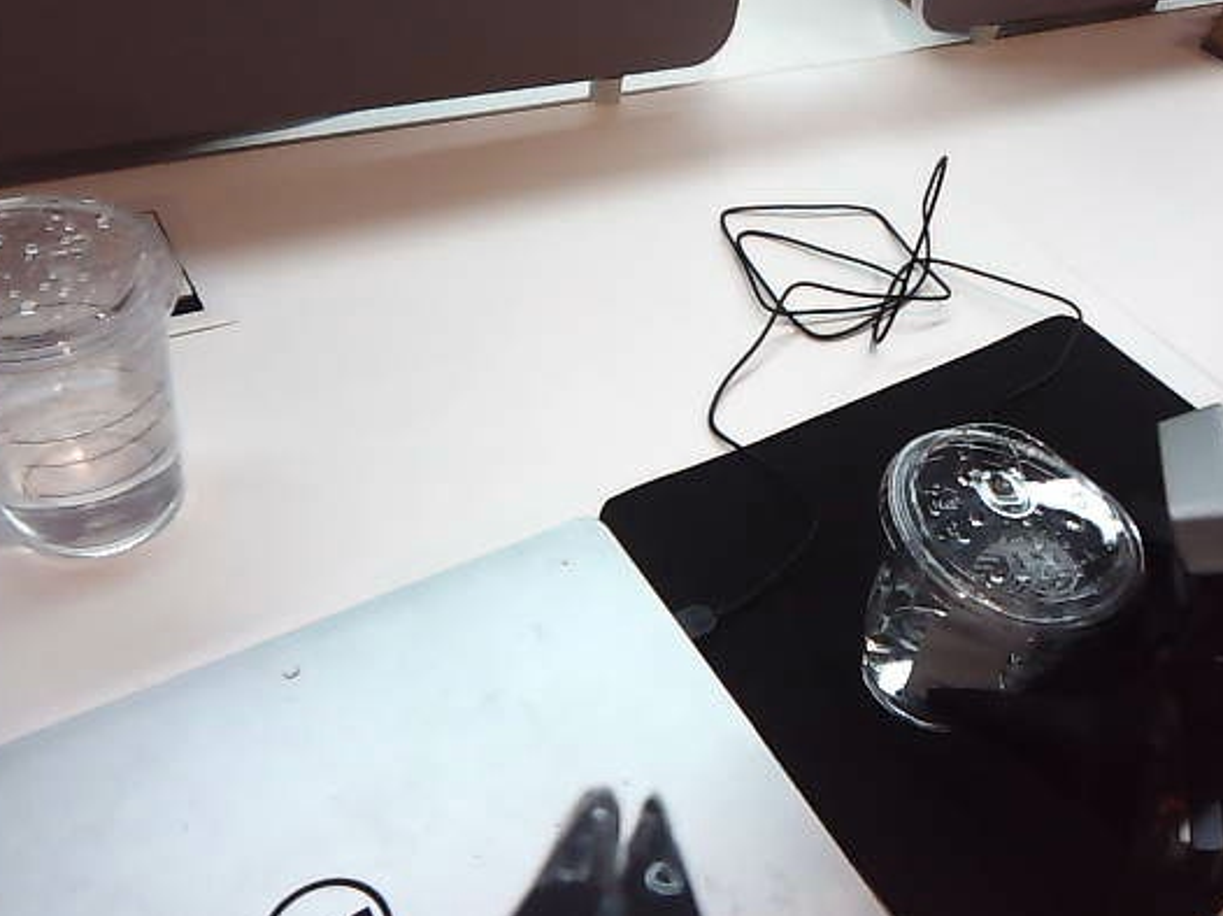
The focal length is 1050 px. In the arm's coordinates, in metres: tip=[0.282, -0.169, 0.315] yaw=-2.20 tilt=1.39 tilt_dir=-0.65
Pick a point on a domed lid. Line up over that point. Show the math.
Domed lid: at (1012, 526)
Going straight down, the gripper lands: below the picture
Error right in the picture ≈ 0.135 m
Error up in the picture ≈ 0.224 m
Picture right, in the arm's axes = (cos(yaw), sin(yaw)) = (cos(-2.20), sin(-2.20)) = (-0.589, -0.808)
Picture up, in the arm's axes = (-sin(yaw), cos(yaw)) = (0.808, -0.589)
Move = error right × picture right + error up × picture up = 0.135 × (-0.589, -0.808) + 0.224 × (0.808, -0.589) = (0.101, -0.241) m
Goal = tip + move = (0.282, -0.169) + (0.101, -0.241) = (0.383, -0.410) m
Distance to move = √(0.101² + (-0.241)²) = 0.261 m
Lined up before the move (within 0.02 m)? 0.261 ≥ 0.02, so no
